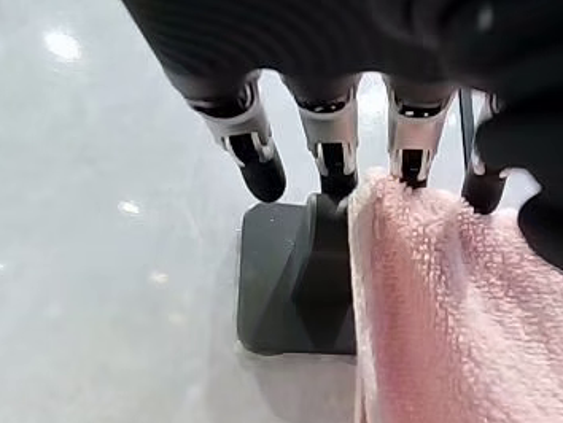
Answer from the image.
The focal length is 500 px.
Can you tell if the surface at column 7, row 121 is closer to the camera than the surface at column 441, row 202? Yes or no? no
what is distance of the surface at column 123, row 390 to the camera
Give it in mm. 212
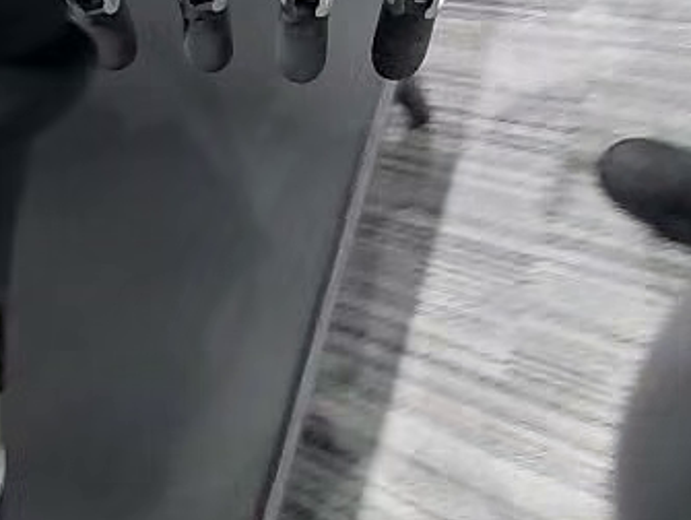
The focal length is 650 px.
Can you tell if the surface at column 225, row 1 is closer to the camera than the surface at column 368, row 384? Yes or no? yes
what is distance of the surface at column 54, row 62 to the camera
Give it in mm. 61
